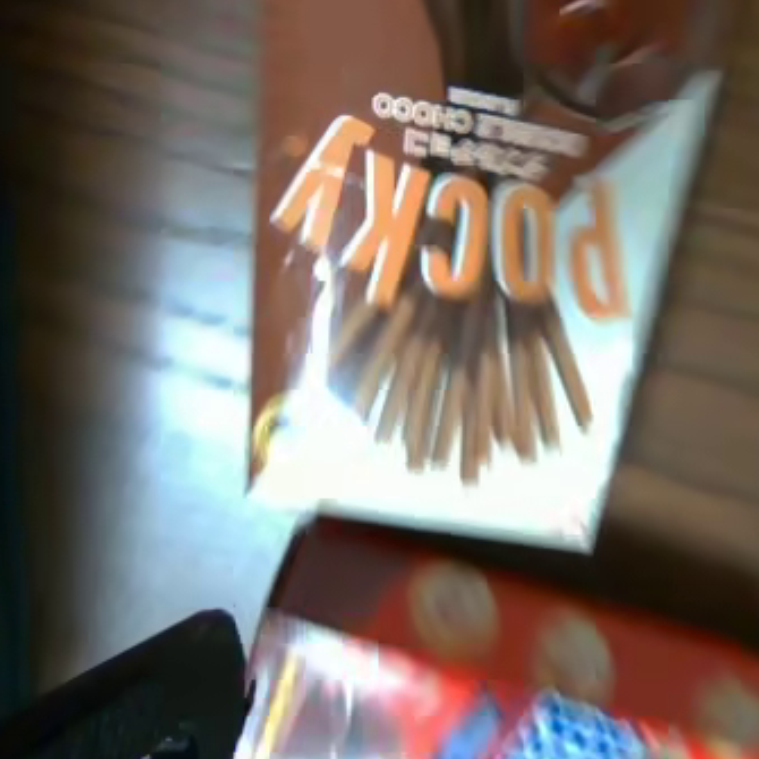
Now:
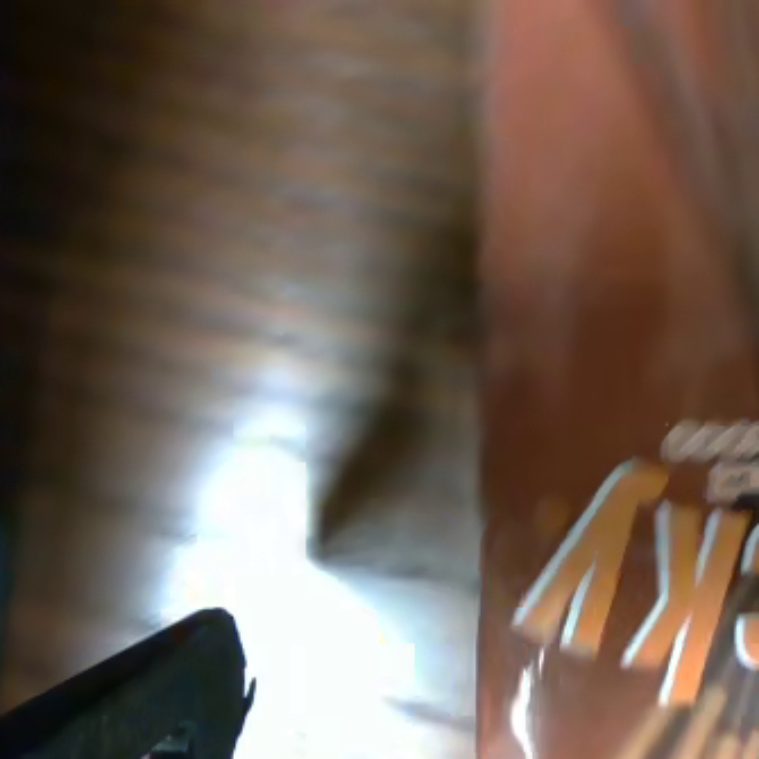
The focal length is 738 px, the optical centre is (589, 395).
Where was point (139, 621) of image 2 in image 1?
[109, 285]
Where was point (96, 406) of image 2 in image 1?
[55, 123]
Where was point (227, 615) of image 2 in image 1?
[152, 259]
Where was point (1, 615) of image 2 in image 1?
[12, 278]
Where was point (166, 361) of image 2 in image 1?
[100, 89]
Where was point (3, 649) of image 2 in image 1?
[17, 304]
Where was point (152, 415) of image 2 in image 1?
[96, 131]
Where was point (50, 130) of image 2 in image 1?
out of view
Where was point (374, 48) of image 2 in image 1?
out of view
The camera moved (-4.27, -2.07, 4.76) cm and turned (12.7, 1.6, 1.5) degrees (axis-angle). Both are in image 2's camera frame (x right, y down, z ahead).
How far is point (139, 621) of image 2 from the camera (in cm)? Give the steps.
In image 1: (109, 285)
Lens distortion: small
Corrected for the turn = (109, 285) rotated by (-12.7, -1.6, -1.5) degrees = (82, 462)
Shift in y = 462 - 621 = -159 px
Pixels from centre = 462 - 395 = 67 px
Depth = (focal length × move down - pixels from centre × move ahead) / shift = (738 × (-2.07) - 67 × 4.76) / (-159) = (-1527.66 - 318.92) / (-159) = -1846.58 / (-159) = 11.6 cm
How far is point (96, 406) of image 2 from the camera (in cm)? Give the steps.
In image 1: (55, 123)
Lens distortion: too large to triangulate
Depth by eye ≈ 10.6 cm
